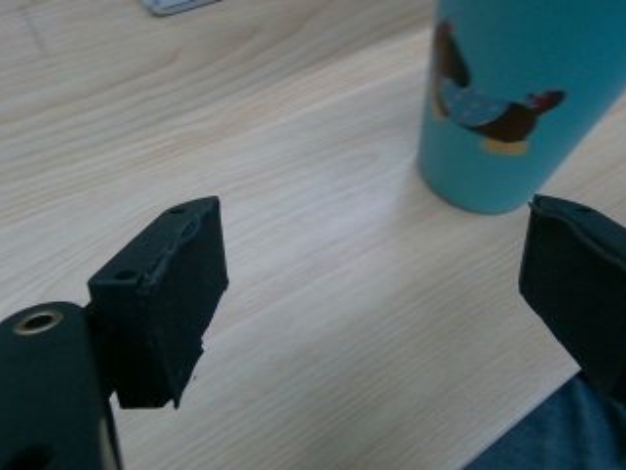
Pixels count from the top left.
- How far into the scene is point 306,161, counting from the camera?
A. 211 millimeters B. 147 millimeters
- A
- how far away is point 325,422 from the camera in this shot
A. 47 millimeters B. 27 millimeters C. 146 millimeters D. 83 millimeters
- C
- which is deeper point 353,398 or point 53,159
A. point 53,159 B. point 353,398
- A
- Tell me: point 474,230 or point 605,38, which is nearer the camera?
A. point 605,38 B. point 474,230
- A
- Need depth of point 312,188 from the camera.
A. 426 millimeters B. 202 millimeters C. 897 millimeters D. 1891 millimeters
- B
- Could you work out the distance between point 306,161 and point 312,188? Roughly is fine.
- 18 millimeters
